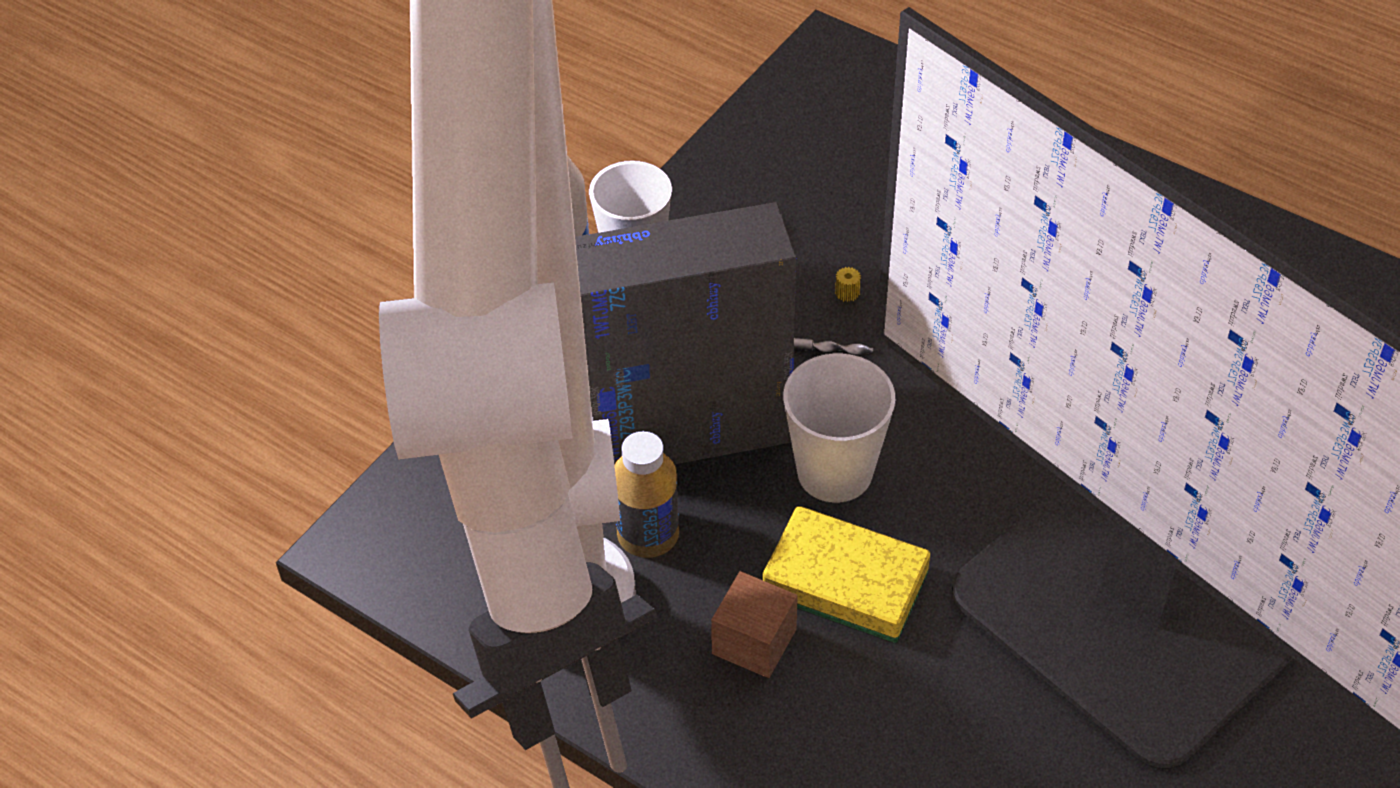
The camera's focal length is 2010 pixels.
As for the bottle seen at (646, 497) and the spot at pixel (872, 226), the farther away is the spot at pixel (872, 226).
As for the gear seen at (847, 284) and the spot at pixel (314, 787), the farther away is the spot at pixel (314, 787).
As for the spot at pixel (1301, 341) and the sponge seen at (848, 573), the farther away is the sponge seen at (848, 573).
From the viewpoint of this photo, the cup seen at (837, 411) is 1.59 meters away.
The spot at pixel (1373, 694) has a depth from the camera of 1.31 meters.
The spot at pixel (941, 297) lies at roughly 1.45 meters from the camera.
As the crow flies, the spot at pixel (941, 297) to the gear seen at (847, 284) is 0.26 meters.
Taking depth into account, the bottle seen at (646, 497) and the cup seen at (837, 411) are 0.19 meters apart.
